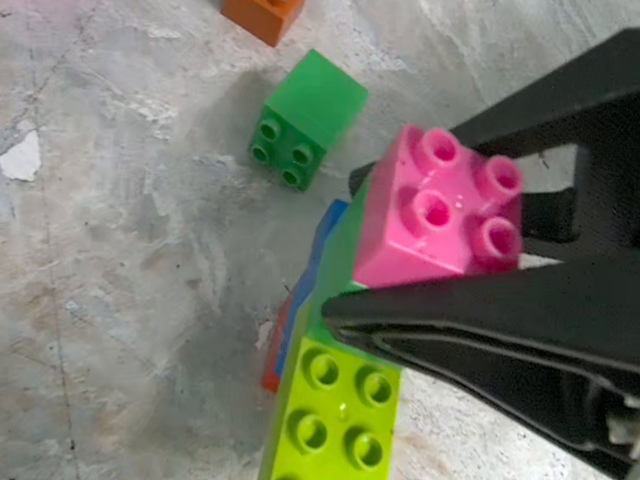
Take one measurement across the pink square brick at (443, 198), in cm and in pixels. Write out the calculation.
Real size ≈ 3.0 cm
Opposite edges: (434, 278), (452, 134)
Apparent size = √((452 − 434)² + (278 − 134)²) = 145 px
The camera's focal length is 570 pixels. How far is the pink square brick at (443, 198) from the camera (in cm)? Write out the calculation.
Depth = focal length × real size ÷ apparent size = 570 × 3.0 ÷ 145 = 11.8 cm
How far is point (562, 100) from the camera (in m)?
0.124
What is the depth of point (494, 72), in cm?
32.9
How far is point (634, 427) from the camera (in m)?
0.113
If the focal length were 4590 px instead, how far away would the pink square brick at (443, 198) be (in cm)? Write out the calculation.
Depth = focal length × real size ÷ apparent size = 4590 × 3.0 ÷ 145 = 95.0 cm
